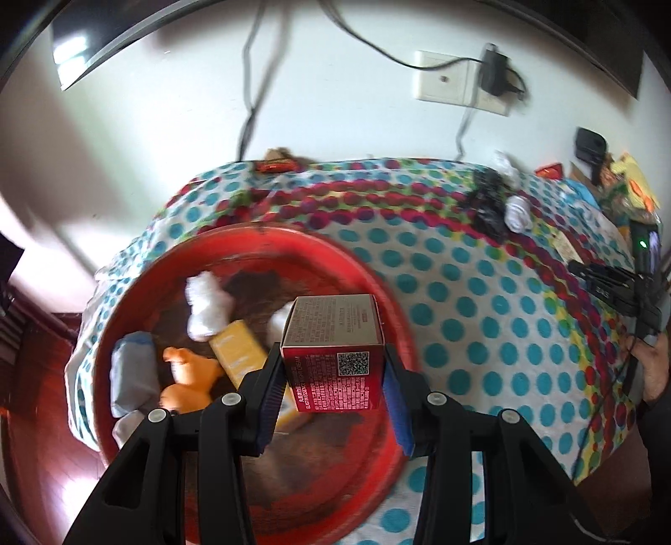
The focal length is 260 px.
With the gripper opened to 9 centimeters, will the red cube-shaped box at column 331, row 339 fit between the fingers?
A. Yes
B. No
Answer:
A
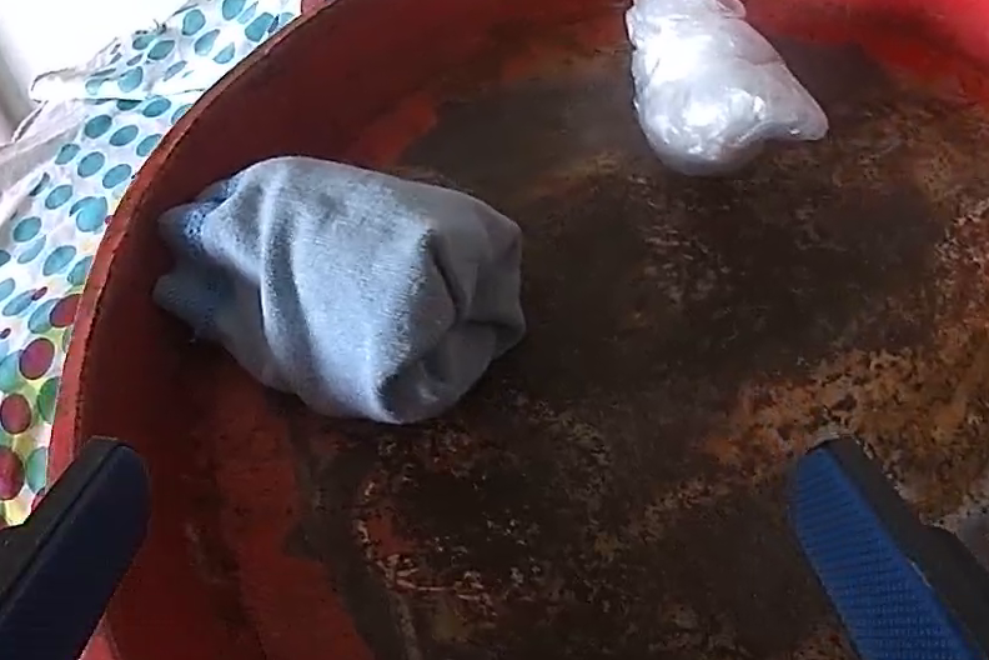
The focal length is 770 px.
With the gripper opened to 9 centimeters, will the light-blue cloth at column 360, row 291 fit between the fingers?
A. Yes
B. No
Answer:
A
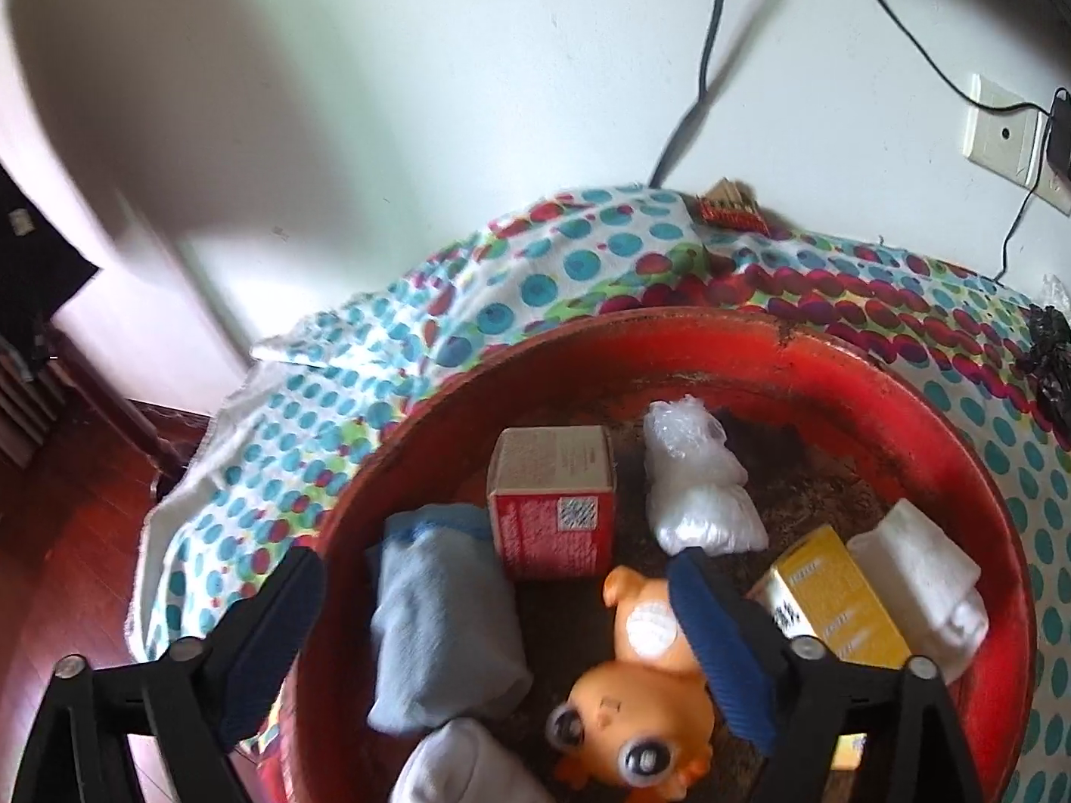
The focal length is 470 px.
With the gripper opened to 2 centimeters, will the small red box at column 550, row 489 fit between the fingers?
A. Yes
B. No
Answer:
B
